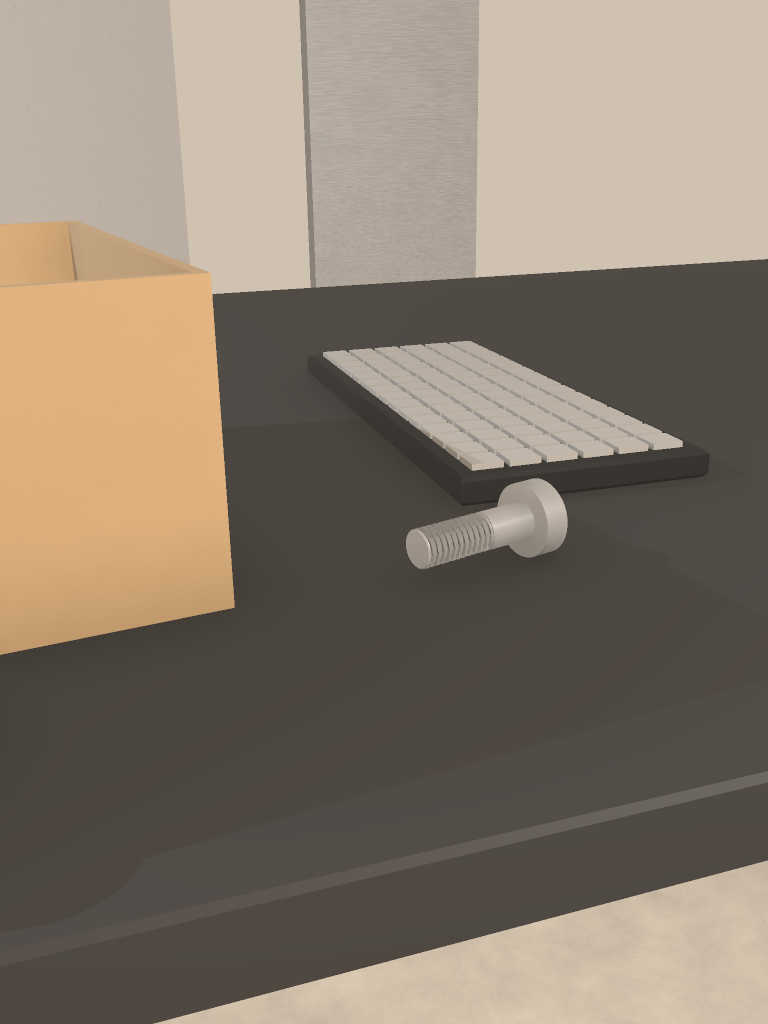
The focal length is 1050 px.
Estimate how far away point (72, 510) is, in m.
0.345
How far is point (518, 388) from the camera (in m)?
0.626
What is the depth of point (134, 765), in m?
0.287
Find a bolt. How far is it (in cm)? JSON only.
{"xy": [511, 523], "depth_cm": 40.5}
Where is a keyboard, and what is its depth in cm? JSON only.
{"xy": [498, 422], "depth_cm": 55.2}
